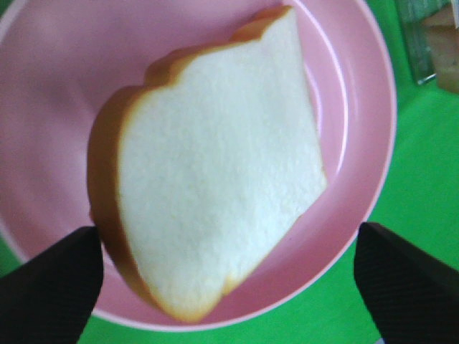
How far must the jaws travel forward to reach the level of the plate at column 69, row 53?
5.6 cm
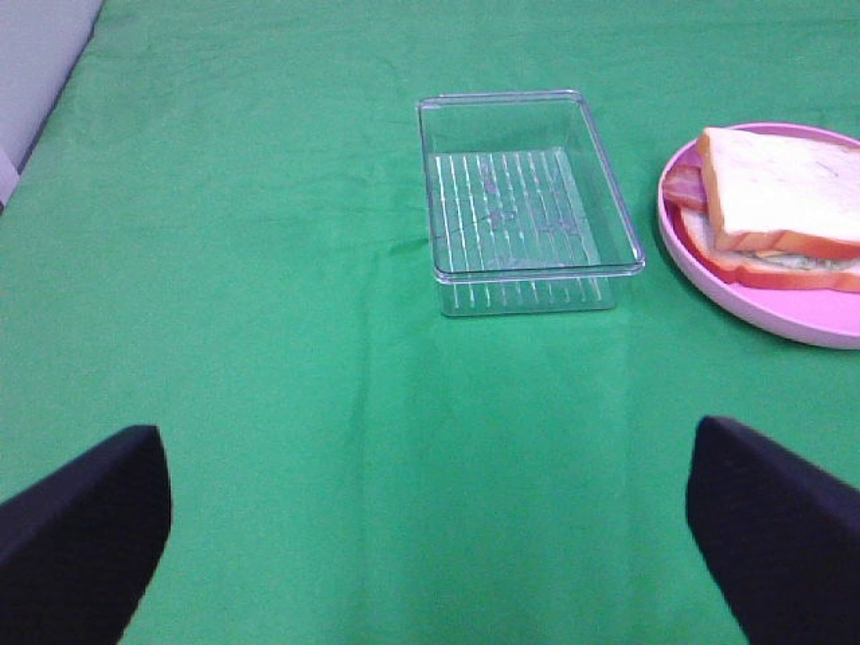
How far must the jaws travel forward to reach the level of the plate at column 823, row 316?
30.2 cm
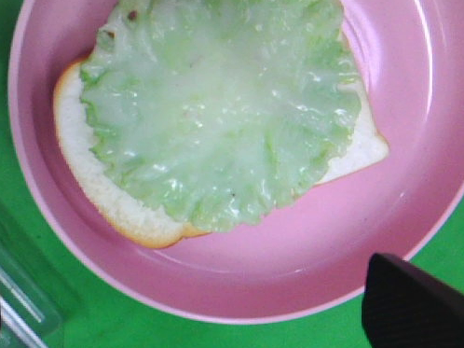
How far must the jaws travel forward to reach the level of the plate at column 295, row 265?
10.6 cm
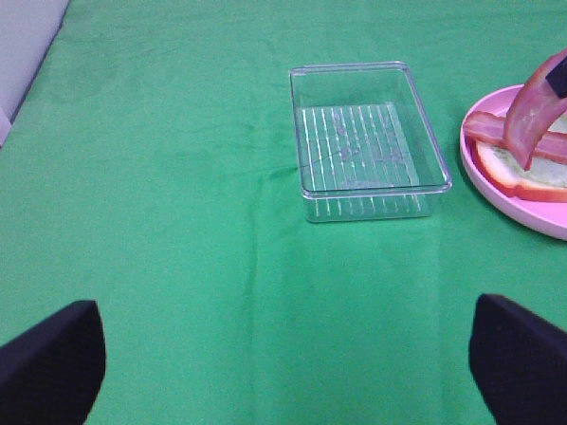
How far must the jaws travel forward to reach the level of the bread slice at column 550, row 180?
31.8 cm
